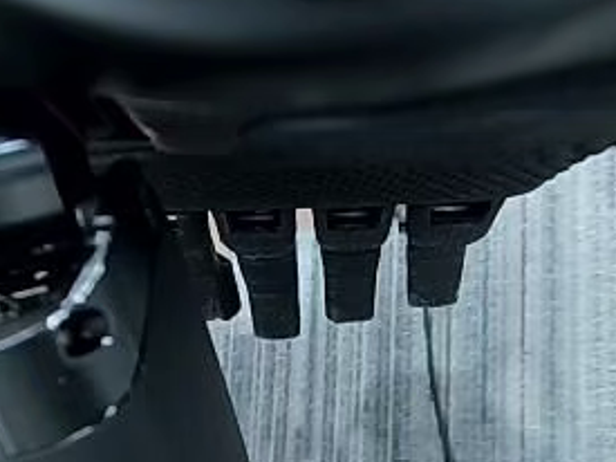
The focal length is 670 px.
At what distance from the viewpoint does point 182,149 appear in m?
0.064

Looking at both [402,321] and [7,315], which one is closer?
[7,315]

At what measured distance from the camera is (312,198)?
0.079 m

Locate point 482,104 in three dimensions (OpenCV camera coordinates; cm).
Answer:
(1.4, -1.0, 5.9)

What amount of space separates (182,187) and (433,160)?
2.5 cm

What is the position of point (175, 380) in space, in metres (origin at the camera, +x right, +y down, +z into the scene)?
(-0.013, 0.014, 0.064)

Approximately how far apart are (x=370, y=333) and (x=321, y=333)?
47 millimetres

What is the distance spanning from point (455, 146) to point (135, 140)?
0.094ft

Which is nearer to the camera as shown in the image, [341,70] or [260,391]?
[341,70]

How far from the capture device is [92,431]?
5.8 centimetres

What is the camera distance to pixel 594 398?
55.2 cm

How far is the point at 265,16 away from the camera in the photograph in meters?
0.050

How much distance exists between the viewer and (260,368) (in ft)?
2.102

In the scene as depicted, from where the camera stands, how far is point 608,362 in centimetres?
55.8

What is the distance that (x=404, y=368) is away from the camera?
60.2 centimetres

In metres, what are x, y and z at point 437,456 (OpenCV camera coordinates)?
(0.113, 0.193, 0.567)

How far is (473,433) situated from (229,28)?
0.567 m

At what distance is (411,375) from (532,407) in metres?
0.104

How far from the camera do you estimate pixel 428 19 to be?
0.168ft
